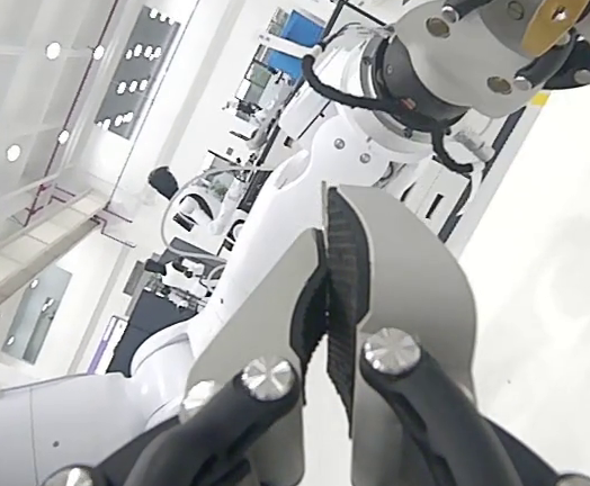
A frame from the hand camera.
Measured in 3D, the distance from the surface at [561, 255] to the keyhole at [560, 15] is 32.9 cm.
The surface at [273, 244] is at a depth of 39.2 cm.
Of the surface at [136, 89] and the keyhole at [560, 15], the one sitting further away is the surface at [136, 89].
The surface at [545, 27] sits 18.6 cm from the camera.
